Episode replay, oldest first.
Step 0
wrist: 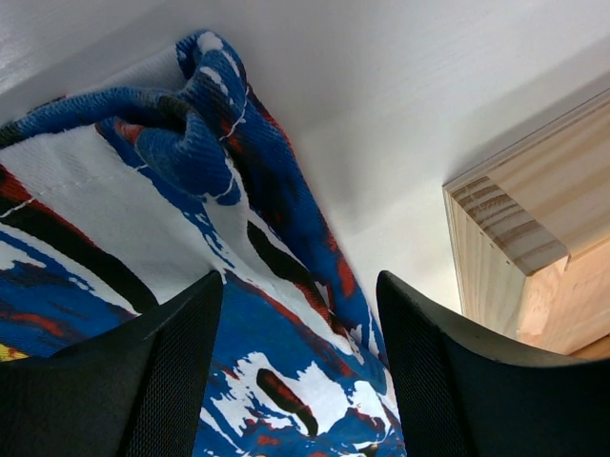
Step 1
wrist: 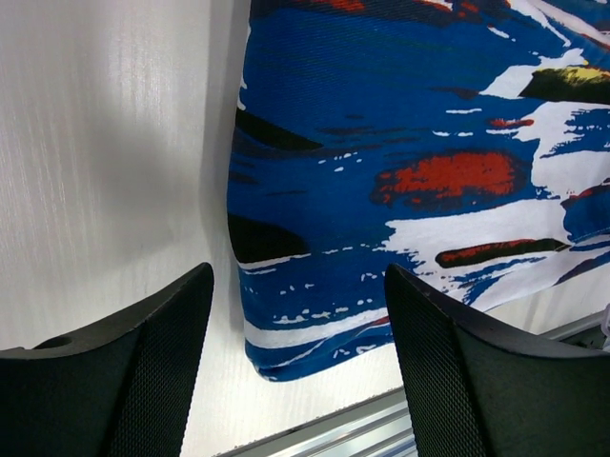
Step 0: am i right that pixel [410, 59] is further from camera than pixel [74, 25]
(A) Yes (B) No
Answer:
(A) Yes
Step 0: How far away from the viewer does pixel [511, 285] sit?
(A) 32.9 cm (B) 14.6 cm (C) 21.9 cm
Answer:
(B) 14.6 cm
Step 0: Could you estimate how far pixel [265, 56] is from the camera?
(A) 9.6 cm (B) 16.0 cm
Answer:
(A) 9.6 cm
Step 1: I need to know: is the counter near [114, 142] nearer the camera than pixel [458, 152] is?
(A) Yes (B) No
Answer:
(A) Yes
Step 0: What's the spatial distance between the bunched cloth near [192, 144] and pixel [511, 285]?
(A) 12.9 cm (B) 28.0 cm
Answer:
(A) 12.9 cm
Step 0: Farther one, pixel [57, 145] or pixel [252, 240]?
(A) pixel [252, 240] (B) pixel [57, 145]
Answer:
(A) pixel [252, 240]
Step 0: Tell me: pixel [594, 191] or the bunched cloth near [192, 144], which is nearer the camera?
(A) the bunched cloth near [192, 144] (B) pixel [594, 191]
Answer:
(A) the bunched cloth near [192, 144]
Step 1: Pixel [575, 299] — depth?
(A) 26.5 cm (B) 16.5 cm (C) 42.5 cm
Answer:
(C) 42.5 cm
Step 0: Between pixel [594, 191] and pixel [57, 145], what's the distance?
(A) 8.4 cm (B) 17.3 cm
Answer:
(B) 17.3 cm
